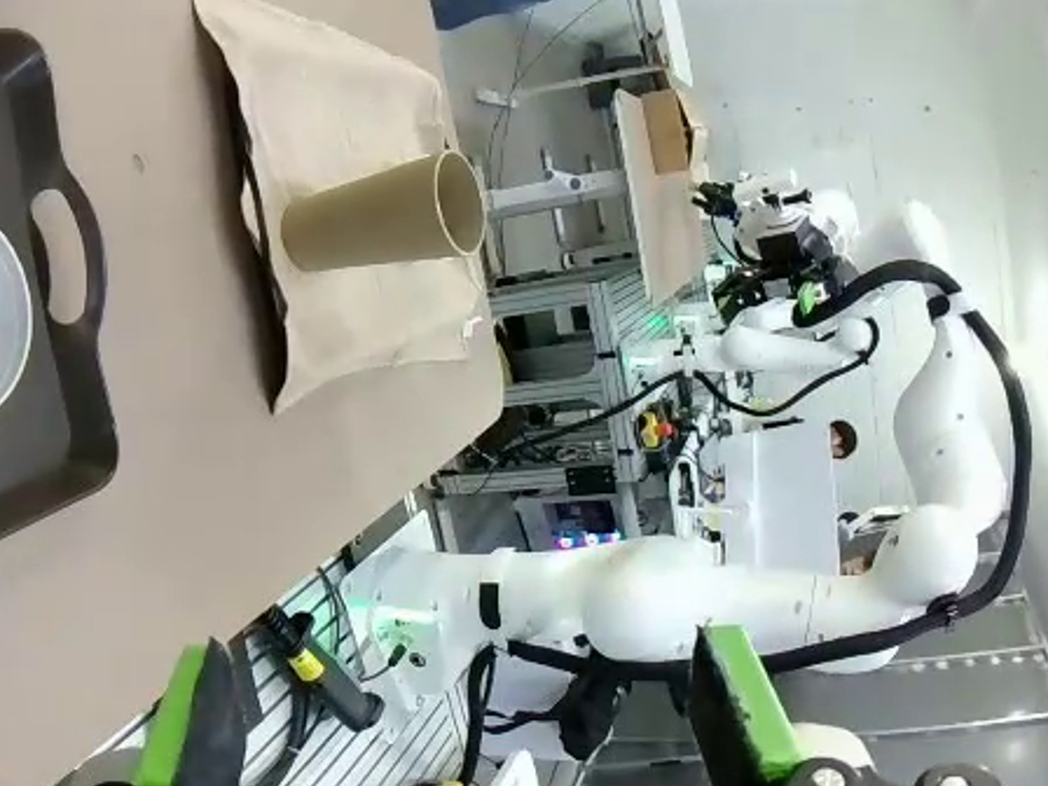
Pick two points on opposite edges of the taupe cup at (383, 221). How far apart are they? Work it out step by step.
Real span ≈ 7.3 cm
Edges: (370, 176), (396, 261)
Span in pixels = sqrt((396 - 370)^2 + (261 - 176)^2) = 89 px
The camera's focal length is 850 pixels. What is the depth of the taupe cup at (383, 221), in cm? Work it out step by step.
Depth = focal length * real span / span in pixels = 850 * 7.3 / 89 = 69.7 cm
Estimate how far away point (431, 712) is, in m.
1.150
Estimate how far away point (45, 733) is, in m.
0.430
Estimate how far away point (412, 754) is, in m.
1.091
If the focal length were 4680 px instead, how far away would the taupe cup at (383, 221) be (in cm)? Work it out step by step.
Depth = focal length * real span / span in pixels = 4680 * 7.3 / 89 = 383.9 cm
